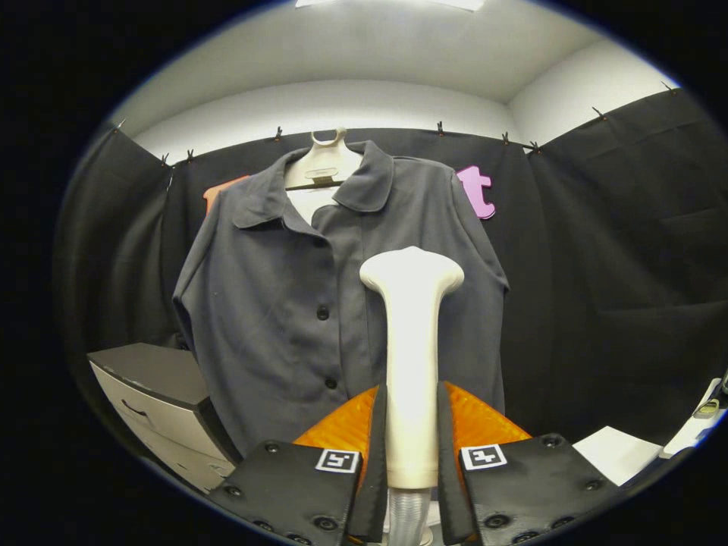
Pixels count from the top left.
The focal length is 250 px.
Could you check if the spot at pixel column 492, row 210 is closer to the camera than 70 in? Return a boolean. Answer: True
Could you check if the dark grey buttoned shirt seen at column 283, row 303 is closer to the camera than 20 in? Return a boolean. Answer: True
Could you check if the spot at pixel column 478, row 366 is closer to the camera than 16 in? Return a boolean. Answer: True
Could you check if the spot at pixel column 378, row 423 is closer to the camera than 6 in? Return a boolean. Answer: True
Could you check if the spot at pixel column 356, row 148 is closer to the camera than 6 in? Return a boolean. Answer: False
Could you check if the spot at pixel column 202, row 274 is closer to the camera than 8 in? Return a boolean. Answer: False
